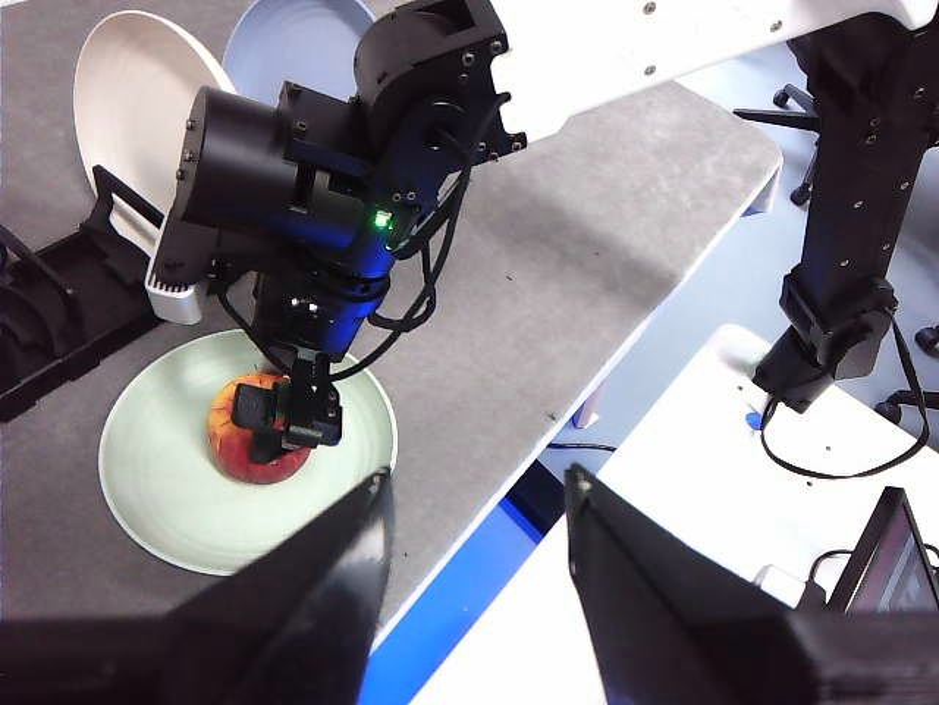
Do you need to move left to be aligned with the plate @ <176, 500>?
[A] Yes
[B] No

[A]

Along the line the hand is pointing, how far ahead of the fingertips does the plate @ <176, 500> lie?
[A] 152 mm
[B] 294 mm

[B]

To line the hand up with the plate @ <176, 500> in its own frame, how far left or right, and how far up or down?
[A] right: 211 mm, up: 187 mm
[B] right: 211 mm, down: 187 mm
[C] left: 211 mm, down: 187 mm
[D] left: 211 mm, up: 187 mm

[C]

